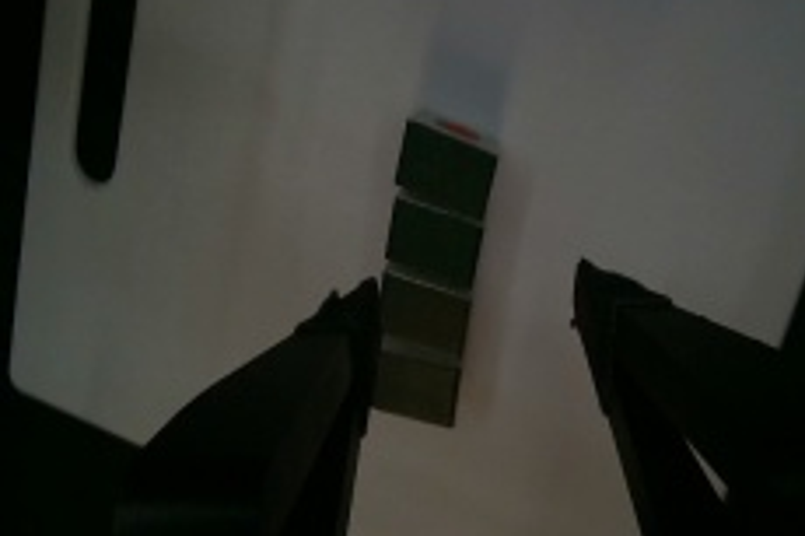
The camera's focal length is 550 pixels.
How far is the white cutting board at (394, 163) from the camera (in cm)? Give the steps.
Real span: about 33.1 cm
Opposite edges: (47, 30), (786, 313)
Span in pixels = sqrt((786 - 47)^2 + (313 - 30)^2) = 791 px
Depth = focal length * real span / span in pixels = 550 * 33.1 / 791 = 23.0 cm
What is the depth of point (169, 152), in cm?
24.1
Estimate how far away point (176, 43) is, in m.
0.234
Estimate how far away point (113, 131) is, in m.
0.242
